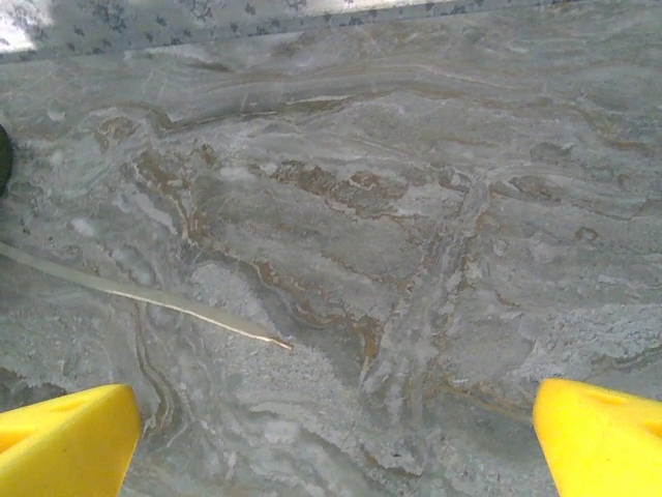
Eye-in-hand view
Judge whether pixel (295, 430) lies more than 19 cm away from the camera.
=> yes
What distance is pixel (437, 40) from the camera at, in centimetres?
=> ~41.2 cm
How much further from the camera does pixel (160, 127) appear to be than pixel (543, 414), in centimetres?
=> ~33.5 cm
Depth of pixel (407, 113) from the viewer, in centimetres?
=> ~37.7 cm
Judge whether pixel (97, 395) lies more than 20 cm away from the camera.
=> no
Give me the range from the camera to pixel (143, 237). Use centimetres.
=> ~36.6 cm
How far off is pixel (295, 430) from pixel (437, 40), in centimetres?
=> ~38.8 cm
Measure the straight-line distance from pixel (97, 395) to pixel (160, 127). Use centimetres.
=> ~40.0 cm
